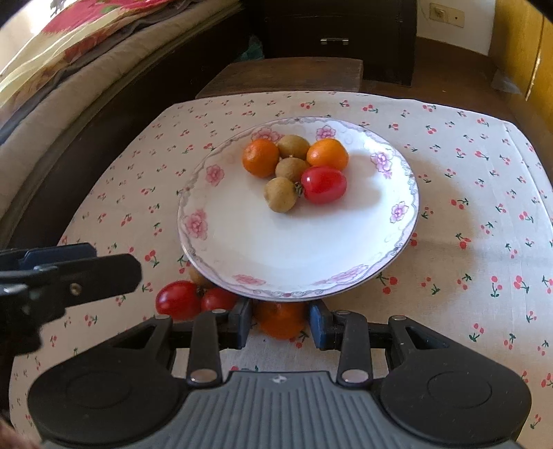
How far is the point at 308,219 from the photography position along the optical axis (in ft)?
0.657

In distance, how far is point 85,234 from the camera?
244 millimetres

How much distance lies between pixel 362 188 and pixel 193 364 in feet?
0.614

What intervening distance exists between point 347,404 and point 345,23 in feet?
3.070

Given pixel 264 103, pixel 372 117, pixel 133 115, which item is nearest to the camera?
pixel 372 117

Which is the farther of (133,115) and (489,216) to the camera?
(133,115)

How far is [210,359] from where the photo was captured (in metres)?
0.064

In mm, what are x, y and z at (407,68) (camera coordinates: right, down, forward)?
(442, -592, 660)

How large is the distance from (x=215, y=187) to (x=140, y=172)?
0.459 feet

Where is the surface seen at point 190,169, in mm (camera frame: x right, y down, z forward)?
(-100, -80, 272)

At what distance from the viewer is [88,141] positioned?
293mm

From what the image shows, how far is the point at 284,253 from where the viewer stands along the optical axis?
18.8 cm

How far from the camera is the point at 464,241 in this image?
6.62 inches

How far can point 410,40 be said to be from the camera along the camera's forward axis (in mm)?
565

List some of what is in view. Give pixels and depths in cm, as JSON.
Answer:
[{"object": "plate", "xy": [242, 249], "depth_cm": 19.5}, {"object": "small orange", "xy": [279, 319], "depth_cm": 13.6}]

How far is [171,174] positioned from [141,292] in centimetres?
14.3

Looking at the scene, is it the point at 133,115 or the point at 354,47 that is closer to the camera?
the point at 133,115

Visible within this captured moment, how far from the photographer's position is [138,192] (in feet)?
0.868
